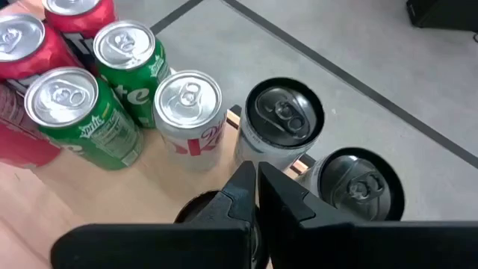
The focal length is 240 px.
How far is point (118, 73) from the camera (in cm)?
20.8
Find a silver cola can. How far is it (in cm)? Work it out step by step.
Pixel: (190, 113)
Edges: (155, 120), (225, 120)
Apparent size = 225 - 155 = 70 px
Actual size ~ 5.6 cm
Distance = focal length * actual size / apparent size = 240 * 5.6 / 70 = 19.2 cm
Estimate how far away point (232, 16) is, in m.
1.734
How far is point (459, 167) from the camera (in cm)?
140.5
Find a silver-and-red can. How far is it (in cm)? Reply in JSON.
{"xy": [35, 52], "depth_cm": 20.7}
